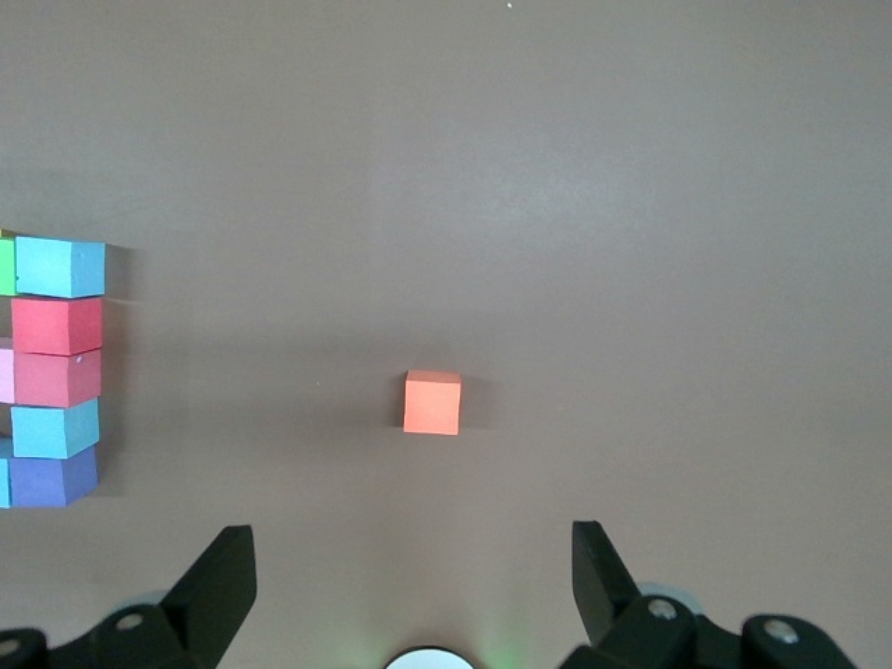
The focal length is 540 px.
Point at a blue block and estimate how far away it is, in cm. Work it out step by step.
Pixel: (53, 432)
Edge pixels: (54, 408), (58, 458)
Size in pixels = sqrt((58 - 54)^2 + (458 - 408)^2) = 50 px
Actual size ≈ 5.8 cm
Distance = focal length * actual size / size in pixels = 540 * 5.8 / 50 = 62.6 cm
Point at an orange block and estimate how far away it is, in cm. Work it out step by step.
Pixel: (432, 390)
Edge pixels: (406, 400), (459, 403)
Size in pixels = sqrt((459 - 406)^2 + (403 - 400)^2) = 53 px
Actual size ≈ 5.9 cm
Distance = focal length * actual size / size in pixels = 540 * 5.9 / 53 = 60.1 cm
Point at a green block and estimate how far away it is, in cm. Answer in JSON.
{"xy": [7, 244], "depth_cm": 56.4}
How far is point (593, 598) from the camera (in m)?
0.129
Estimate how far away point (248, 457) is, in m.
0.674
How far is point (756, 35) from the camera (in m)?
0.605
